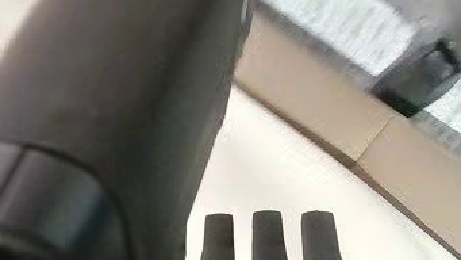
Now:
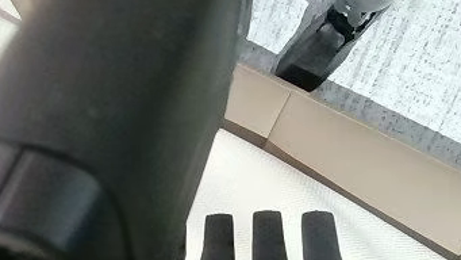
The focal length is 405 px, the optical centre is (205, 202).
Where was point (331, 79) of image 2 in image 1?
[428, 110]
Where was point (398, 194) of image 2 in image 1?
out of view
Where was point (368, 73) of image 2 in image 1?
out of view
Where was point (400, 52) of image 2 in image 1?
out of view
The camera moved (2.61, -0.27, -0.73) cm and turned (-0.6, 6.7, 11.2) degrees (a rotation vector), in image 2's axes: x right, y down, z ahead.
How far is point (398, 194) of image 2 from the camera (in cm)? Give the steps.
Match in image 1: out of view, so can't triangulate
Depth ~ 41.8 cm
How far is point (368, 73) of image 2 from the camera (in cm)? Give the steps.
Match in image 1: out of view, so can't triangulate
Depth ~ 64.5 cm
